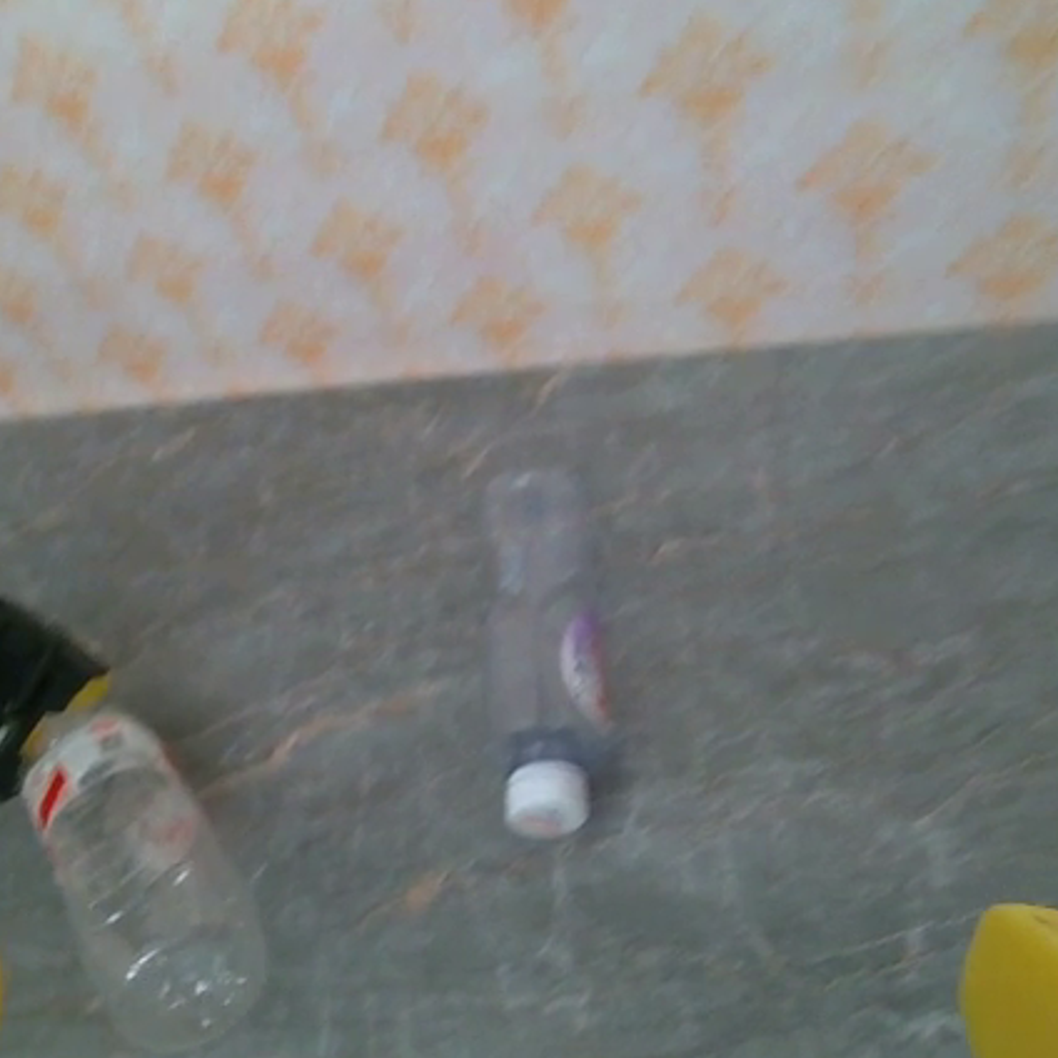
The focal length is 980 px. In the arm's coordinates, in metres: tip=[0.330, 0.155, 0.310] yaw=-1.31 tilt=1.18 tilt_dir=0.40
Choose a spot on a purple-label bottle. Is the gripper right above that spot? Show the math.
Purple-label bottle: pixel (547, 642)
Where the gripper would land: below the image
Gap right in the image ≈ -0.048 m
Gap up in the image ≈ 0.221 m
Image right, in the arm's axes = (cos(yaw), sin(yaw)) = (cos(-1.31), sin(-1.31)) = (0.258, -0.966)
Image up, in the arm's axes = (-sin(yaw), cos(yaw)) = (0.966, 0.258)
Move = gap right × image right + gap up × image up = -0.048 × (0.258, -0.966) + 0.221 × (0.966, 0.258) = (0.201, 0.103) m
Goal = tip + move = (0.330, 0.155) + (0.201, 0.103) = (0.531, 0.258) m
Length of the move = √(0.201² + 0.103²) = 0.226 m
Lined up (within 0.02 m)? 0.226 ≥ 0.02, so no
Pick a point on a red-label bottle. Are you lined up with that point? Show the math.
Red-label bottle: pixel (143, 879)
Where the gripper would land: below the image
Gap right in the image ≈ -0.240 m
Gap up in the image ≈ 0.145 m
Image right, in the arm's axes = (cos(yaw), sin(yaw)) = (cos(-1.31), sin(-1.31)) = (0.258, -0.966)
Image up, in the arm's axes = (-sin(yaw), cos(yaw)) = (0.966, 0.258)
Move = gap right × image right + gap up × image up = -0.240 × (0.258, -0.966) + 0.145 × (0.966, 0.258) = (0.078, 0.269) m
Goal = tip + move = (0.330, 0.155) + (0.078, 0.269) = (0.408, 0.424) m
Length of the move = √(0.078² + 0.269²) = 0.280 m
Lined up (within 0.02 m)? 0.280 ≥ 0.02, so no
